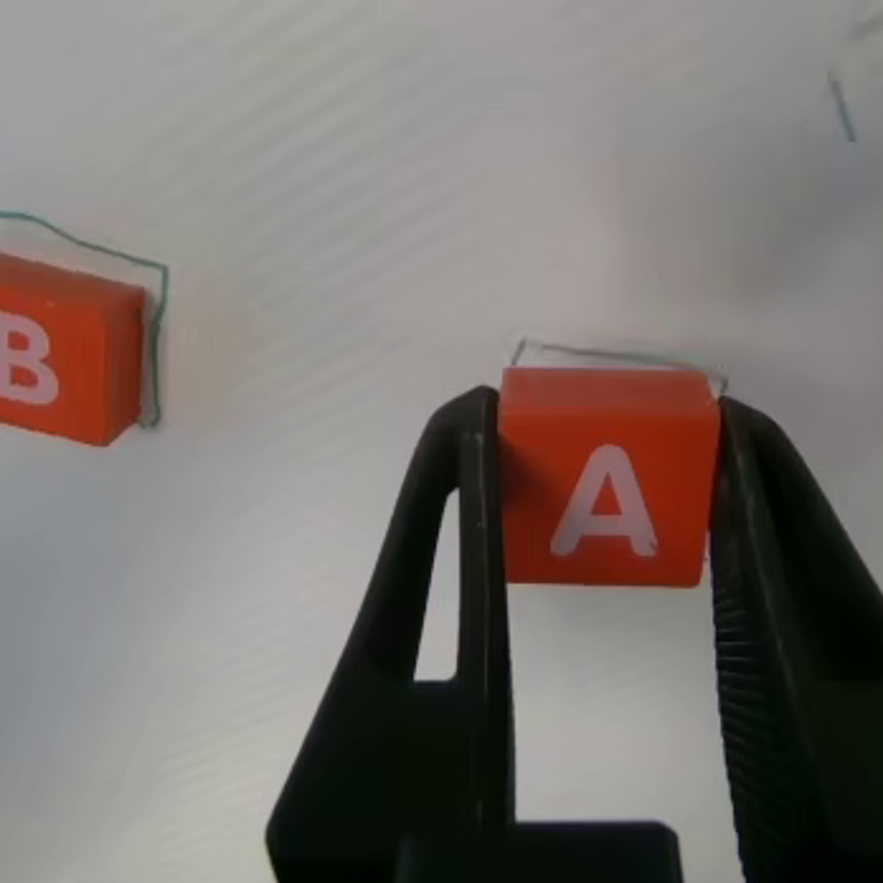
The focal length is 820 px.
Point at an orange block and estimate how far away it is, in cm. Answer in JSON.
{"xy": [607, 432], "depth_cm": 11.0}
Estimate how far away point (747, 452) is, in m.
0.106
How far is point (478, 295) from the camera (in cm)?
15.7
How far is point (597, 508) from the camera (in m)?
0.115
